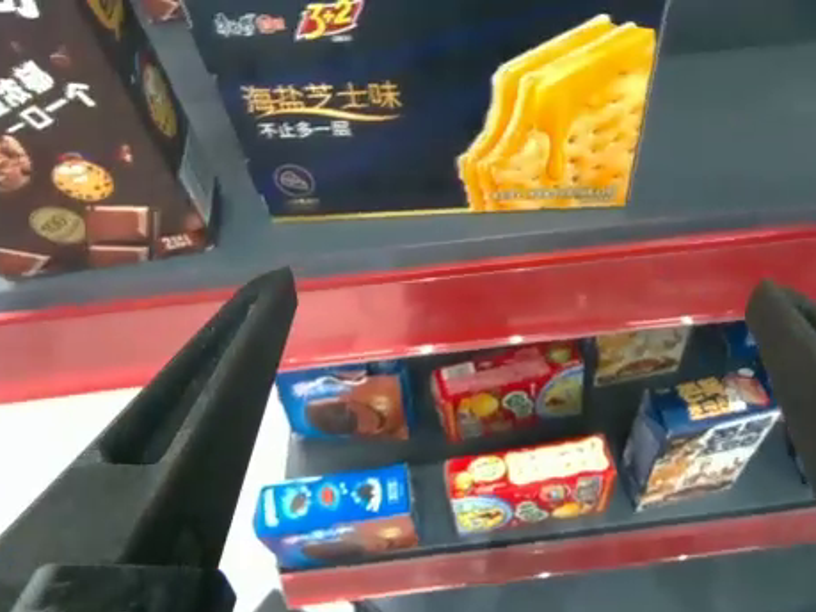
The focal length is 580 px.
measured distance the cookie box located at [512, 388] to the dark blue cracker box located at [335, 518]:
20.0 cm
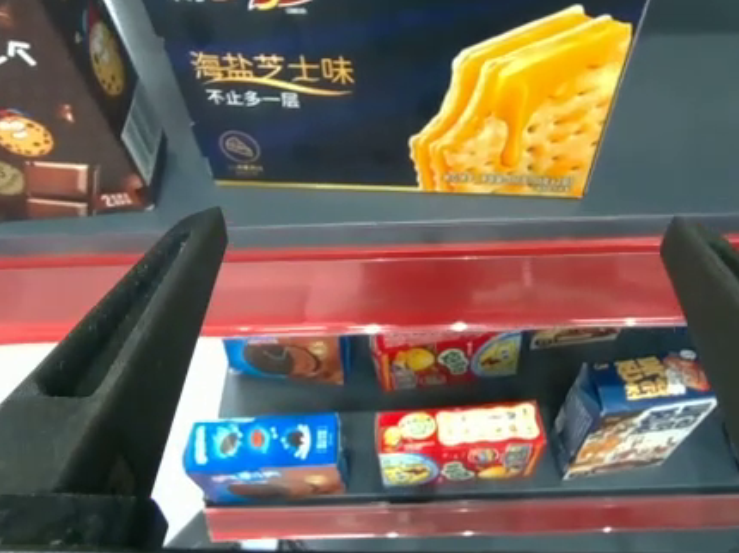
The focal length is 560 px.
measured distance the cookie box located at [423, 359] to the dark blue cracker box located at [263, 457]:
17.6 cm
